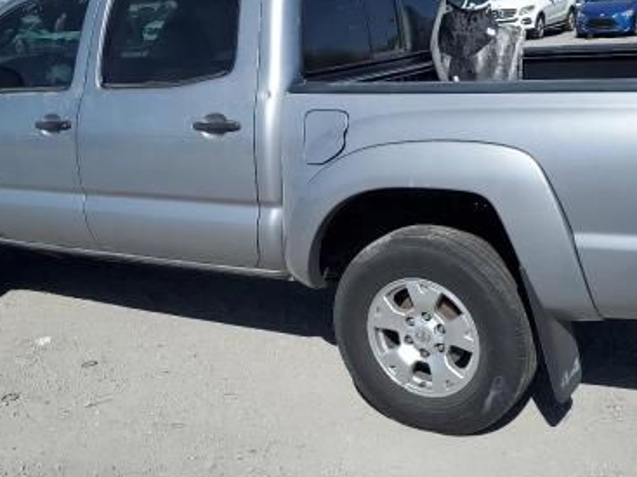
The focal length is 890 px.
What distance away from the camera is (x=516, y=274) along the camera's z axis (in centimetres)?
367

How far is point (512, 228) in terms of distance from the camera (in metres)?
3.25

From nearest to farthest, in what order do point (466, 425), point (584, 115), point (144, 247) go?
point (584, 115) → point (466, 425) → point (144, 247)

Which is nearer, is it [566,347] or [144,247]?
[566,347]

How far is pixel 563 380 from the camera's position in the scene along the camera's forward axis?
3417 mm

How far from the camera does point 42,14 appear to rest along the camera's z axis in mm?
4561

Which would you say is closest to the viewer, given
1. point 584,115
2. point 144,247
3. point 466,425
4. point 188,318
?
point 584,115

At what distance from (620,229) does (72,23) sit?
9.31ft

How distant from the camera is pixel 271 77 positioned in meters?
3.74

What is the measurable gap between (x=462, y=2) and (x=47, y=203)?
2293 centimetres

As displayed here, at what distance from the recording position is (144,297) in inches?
217

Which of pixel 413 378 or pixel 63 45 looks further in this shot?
pixel 63 45

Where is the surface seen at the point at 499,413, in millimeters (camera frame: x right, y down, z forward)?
(711, 690, 3528)

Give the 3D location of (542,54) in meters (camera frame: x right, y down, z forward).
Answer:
(1.29, -1.06, 5.08)

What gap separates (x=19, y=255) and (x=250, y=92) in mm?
3503

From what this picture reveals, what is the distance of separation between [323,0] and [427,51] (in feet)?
3.28

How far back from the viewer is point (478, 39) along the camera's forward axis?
479 cm

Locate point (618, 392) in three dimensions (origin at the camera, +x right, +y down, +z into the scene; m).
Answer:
(1.34, 0.69, 3.98)

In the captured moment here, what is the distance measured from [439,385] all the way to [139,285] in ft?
8.80

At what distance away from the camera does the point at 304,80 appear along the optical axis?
3825 mm

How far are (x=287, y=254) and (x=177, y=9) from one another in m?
1.25

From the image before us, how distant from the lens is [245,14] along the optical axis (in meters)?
3.83

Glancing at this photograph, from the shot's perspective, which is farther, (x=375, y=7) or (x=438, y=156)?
(x=375, y=7)
